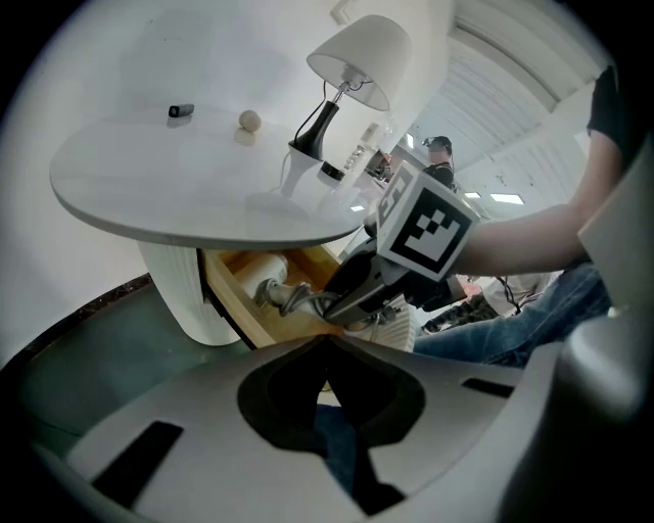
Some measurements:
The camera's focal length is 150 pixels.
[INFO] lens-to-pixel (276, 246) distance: 95 mm.
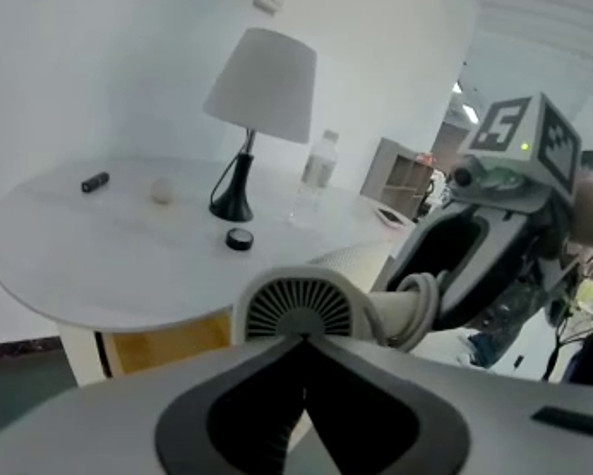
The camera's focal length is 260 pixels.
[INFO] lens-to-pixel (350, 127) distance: 1226 mm.
